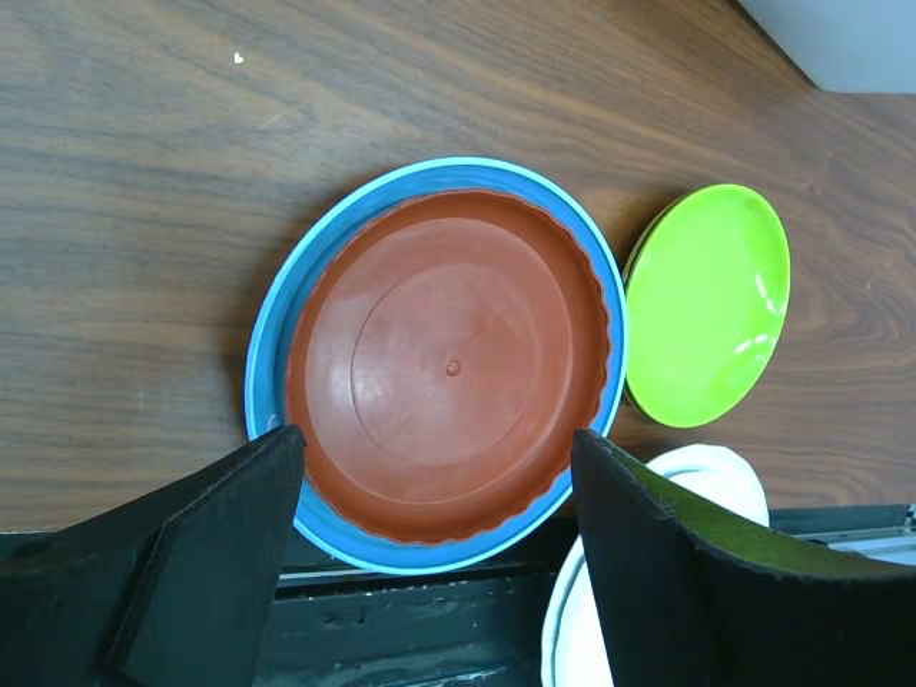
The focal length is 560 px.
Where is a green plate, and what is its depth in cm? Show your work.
Position in the image: (707, 279)
Edge pixels: (707, 188), (707, 421)
Size in the image = 421 - 188 = 233 px
Physical size ≈ 14.9 cm
Depth = focal length · physical size / size in the image = 560 · 14.9 / 233 = 35.8 cm
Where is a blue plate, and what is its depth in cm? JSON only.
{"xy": [338, 537], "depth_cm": 24.7}
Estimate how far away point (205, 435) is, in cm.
23.4
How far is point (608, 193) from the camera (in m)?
0.312
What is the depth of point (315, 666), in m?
0.284
